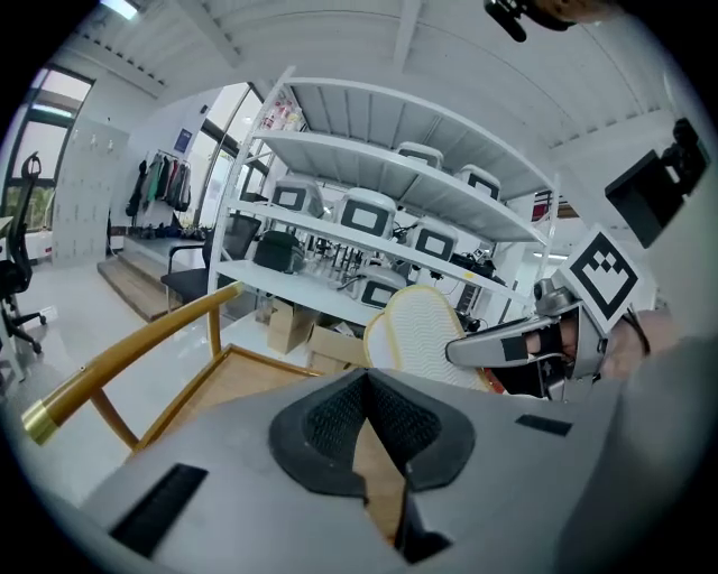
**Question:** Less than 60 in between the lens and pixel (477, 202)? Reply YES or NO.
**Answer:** YES

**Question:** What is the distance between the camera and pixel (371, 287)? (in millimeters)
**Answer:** about 1002 mm

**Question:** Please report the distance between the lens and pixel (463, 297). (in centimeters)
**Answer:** about 337.8 cm

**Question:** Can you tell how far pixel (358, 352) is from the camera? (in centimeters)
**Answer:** about 91.8 cm

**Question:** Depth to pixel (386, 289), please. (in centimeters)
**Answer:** about 102.7 cm

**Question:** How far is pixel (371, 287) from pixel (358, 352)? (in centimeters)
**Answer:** about 38.4 cm

